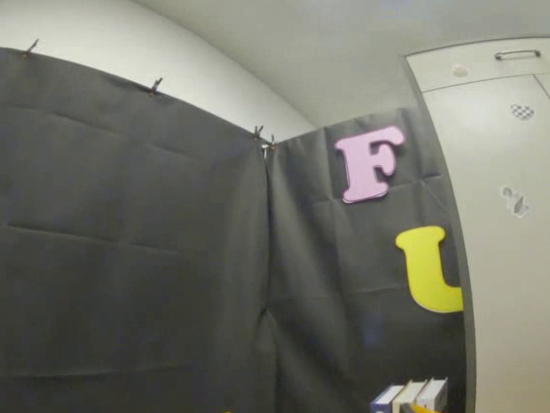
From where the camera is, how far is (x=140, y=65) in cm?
139.7

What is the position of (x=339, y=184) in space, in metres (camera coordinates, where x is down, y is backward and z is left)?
(-0.108, -1.244, -0.259)

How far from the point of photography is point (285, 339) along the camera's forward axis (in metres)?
1.100

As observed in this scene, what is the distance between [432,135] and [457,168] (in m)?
0.095

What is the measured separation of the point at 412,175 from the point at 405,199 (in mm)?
117

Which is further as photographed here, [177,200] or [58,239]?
[177,200]

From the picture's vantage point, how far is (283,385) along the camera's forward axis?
40.41 inches

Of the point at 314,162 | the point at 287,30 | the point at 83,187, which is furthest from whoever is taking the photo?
the point at 287,30

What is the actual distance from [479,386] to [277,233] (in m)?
0.995

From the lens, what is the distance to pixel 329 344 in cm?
102.6

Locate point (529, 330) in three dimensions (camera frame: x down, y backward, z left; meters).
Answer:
(0.202, -0.330, -0.397)

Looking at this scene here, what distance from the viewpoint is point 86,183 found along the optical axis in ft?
2.479

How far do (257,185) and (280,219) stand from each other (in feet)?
0.705

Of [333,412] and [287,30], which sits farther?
[287,30]

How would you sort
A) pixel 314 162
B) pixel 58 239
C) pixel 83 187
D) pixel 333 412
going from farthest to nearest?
pixel 314 162, pixel 333 412, pixel 83 187, pixel 58 239

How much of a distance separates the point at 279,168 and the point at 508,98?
1.051m

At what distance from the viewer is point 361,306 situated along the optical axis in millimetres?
1016

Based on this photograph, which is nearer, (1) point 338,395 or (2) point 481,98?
(2) point 481,98

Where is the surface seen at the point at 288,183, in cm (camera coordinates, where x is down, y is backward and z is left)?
(-11.7, -135.5, -5.5)

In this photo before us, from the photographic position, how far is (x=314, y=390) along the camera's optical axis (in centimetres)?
100.4

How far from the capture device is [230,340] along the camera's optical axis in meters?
0.953

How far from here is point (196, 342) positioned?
857 millimetres

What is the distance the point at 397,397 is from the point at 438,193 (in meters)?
0.794
